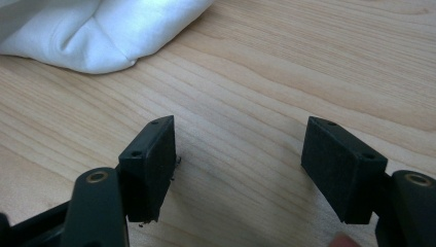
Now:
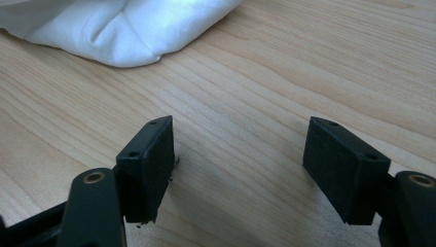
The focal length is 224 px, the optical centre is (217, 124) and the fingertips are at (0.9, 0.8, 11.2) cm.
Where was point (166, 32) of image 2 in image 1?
[138, 36]
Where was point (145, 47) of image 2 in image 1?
[118, 52]
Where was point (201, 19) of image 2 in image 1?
[173, 20]
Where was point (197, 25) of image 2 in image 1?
[171, 27]
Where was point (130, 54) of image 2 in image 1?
[103, 59]
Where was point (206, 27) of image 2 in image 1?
[180, 28]
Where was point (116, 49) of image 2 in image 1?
[88, 55]
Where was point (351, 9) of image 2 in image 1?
[322, 4]
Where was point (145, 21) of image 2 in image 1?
[117, 25]
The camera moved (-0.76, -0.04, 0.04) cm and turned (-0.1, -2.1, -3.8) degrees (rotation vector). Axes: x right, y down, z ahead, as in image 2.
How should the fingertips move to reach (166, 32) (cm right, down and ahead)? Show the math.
In image 1: (138, 36)
Lens distortion: small
Without the rotation = (138, 36) rotated by (0.1, 2.1, 3.8) degrees = (153, 32)
Parallax in x = 153 - 166 = -13 px
Pixels from centre = 153 - 217 = -64 px
Depth = (focal length * move right - pixels from centre * move ahead) / parallax = (224 * (-0.76) - (-64) * 0.04) / (-13) = (-170.24 - (-2.56)) / (-13) = -167.68 / (-13) = 12.9 cm
Right of the camera = (x - centre x) * depth / focal length = (166 - 217) * 12.9 / 224 = -2.9 cm
Down from the camera = (y - centre y) * depth / focal length = (32 - 124) * 12.9 / 224 = -5.3 cm
Offset = (right, down, depth) - fingertips = (-2.9, -5.3, 12.9) - (0.9, 0.8, 11.2) = (-3.8, -6.1, 1.7) cm
Would closing now pinch that exact spot? no
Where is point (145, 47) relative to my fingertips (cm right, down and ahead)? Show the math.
In image 1: (118, 52)
Lens distortion: small
Without the rotation = (118, 52) rotated by (0.1, 2.1, 3.8) degrees = (132, 47)
Parallax in x = 132 - 145 = -13 px
Pixels from centre = 132 - 217 = -85 px
Depth = (focal length * move right - pixels from centre * move ahead) / parallax = (224 * (-0.76) - (-85) * 0.04) / (-13) = (-170.24 - (-3.4)) / (-13) = -166.84 / (-13) = 12.8 cm
Right of the camera = (x - centre x) * depth / focal length = (145 - 217) * 12.8 / 224 = -4.1 cm
Down from the camera = (y - centre y) * depth / focal length = (47 - 124) * 12.8 / 224 = -4.4 cm
Offset = (right, down, depth) - fingertips = (-4.1, -4.4, 12.8) - (0.9, 0.8, 11.2) = (-5.0, -5.2, 1.6) cm
Would closing now pinch that exact spot? no
